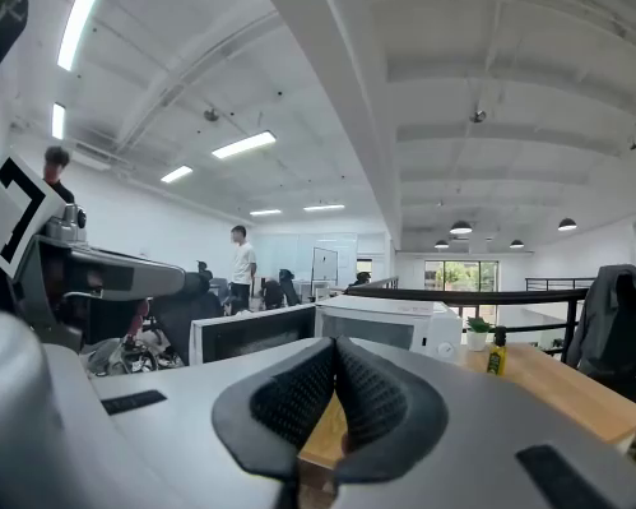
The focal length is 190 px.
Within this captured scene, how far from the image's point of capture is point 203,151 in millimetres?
4145

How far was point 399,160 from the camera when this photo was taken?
3.983 meters

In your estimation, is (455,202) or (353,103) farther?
(455,202)

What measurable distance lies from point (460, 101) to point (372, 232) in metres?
4.587

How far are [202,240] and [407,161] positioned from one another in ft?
21.682

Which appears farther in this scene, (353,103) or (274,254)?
(274,254)

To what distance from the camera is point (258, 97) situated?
8.485ft

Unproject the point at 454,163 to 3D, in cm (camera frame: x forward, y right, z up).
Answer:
(362.8, 322.1, 213.0)

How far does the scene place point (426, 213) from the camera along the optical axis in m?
6.202

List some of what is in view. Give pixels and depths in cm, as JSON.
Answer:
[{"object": "open door", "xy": [256, 331], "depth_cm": 42.3}]

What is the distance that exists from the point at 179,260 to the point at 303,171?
4696mm

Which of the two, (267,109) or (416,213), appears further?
(416,213)

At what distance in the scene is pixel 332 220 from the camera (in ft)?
21.749

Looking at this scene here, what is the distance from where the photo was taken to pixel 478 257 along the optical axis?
563.7 centimetres

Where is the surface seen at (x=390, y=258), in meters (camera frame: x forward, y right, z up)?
(5.942, 2.338, -0.143)

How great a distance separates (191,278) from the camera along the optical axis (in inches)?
46.32

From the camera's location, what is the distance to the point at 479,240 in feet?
18.929

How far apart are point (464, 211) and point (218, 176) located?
27.343 feet
